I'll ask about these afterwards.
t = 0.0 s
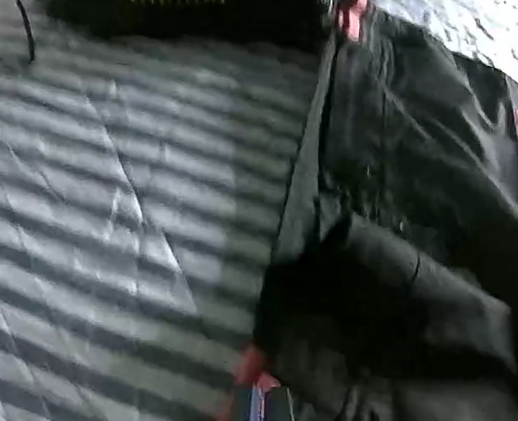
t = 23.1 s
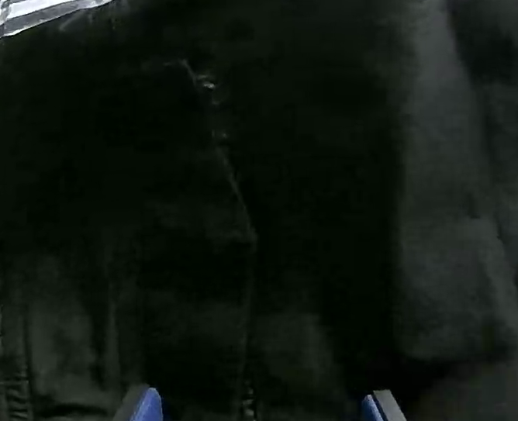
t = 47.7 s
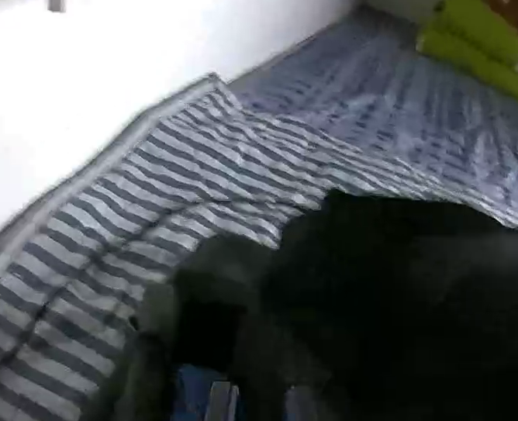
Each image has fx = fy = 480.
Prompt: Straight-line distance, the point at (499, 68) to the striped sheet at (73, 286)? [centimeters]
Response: 119 centimeters

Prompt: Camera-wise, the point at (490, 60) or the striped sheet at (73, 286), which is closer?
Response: The striped sheet at (73, 286)

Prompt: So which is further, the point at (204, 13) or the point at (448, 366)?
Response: The point at (204, 13)

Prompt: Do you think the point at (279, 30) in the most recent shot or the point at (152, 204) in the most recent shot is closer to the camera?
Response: The point at (152, 204) in the most recent shot

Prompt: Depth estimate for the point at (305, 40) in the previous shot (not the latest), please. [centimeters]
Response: 15 centimeters

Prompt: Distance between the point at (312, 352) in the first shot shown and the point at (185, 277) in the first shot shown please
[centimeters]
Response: 7 centimeters

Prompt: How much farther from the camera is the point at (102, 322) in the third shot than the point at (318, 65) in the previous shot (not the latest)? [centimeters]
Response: 20 centimeters

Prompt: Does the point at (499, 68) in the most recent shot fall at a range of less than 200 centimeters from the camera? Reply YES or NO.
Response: YES

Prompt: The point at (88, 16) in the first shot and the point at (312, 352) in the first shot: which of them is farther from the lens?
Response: The point at (88, 16) in the first shot

